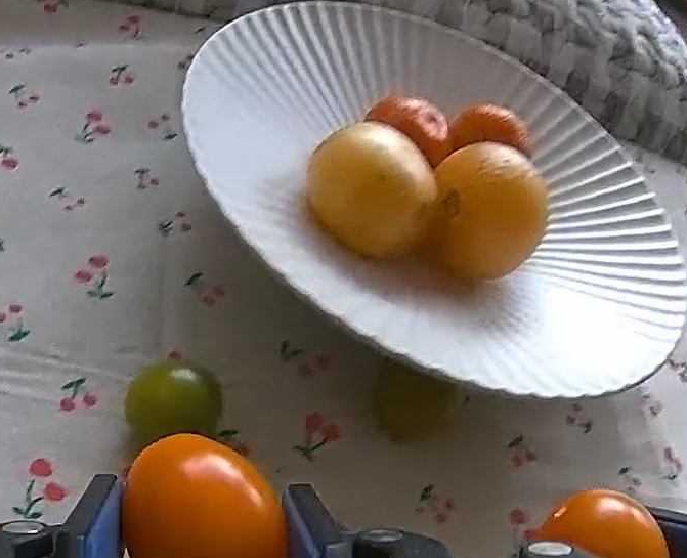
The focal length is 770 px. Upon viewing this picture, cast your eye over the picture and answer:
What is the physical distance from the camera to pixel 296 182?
0.903 feet

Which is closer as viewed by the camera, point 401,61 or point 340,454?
point 340,454

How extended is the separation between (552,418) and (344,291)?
9.9 cm

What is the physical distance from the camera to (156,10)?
350mm

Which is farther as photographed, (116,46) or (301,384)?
(116,46)

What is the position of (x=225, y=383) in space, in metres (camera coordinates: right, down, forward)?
(-0.036, 0.032, 0.233)

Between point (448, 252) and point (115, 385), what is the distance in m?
0.130

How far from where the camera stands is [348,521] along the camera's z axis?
21.8cm

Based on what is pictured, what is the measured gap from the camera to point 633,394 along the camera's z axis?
0.299m

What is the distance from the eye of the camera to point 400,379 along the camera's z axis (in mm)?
241

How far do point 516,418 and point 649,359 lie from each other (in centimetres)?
5.3

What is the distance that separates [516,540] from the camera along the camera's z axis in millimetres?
235

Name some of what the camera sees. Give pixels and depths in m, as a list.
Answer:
- glossy orange cherry tomato (203,522): 0.127 m

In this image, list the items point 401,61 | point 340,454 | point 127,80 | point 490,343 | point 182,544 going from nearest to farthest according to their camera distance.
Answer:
point 182,544
point 340,454
point 490,343
point 127,80
point 401,61

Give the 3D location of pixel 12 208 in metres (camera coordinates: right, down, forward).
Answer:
(-0.114, -0.026, 0.248)

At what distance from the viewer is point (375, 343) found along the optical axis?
21.0 centimetres

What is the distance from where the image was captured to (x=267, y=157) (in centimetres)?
27.3

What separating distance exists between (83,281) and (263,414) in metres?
0.073
